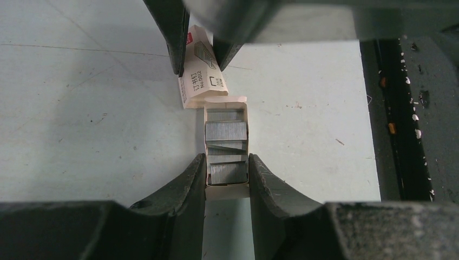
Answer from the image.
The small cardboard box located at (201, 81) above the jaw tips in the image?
Yes.

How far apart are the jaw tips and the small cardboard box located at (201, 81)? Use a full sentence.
The Euclidean distance from the gripper fingertips to the small cardboard box located at (201, 81) is 53 millimetres.

